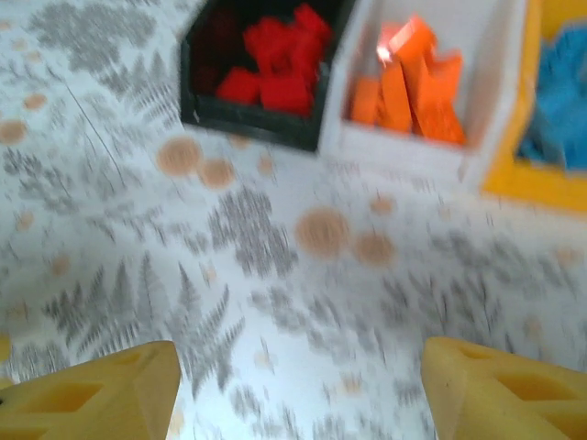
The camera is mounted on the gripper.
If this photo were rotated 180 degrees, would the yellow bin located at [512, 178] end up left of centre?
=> yes
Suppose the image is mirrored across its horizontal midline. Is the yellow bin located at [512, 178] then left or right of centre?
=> right
